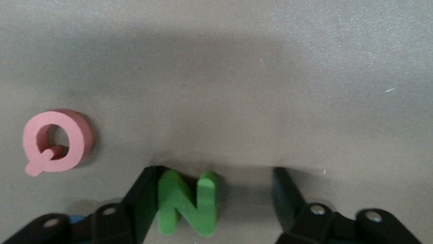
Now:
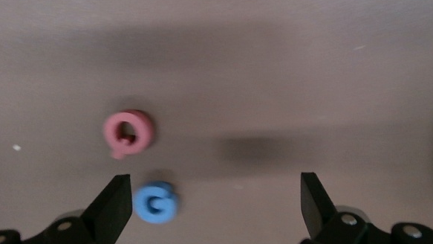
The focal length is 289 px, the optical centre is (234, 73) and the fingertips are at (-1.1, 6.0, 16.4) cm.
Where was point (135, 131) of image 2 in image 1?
[68, 141]
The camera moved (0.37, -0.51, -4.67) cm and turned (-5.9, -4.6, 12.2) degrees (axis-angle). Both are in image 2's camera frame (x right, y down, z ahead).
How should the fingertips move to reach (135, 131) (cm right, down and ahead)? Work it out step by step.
Match in image 1: (68, 141)
Lens distortion: small, but the point shifts too little to triangulate reliably
Estimated depth: about 21.4 cm
Right of the camera = (x - centre x) * depth / focal length = (135 - 234) * 21.4 / 289 = -7.3 cm
Down from the camera = (y - centre y) * depth / focal length = (131 - 73) * 21.4 / 289 = 4.3 cm
Offset = (right, down, depth) - fingertips = (-7.3, 4.3, 21.4) - (-1.1, 6.0, 16.4) = (-6.2, -1.7, 5.0) cm
Would closing now pinch that exact spot? no
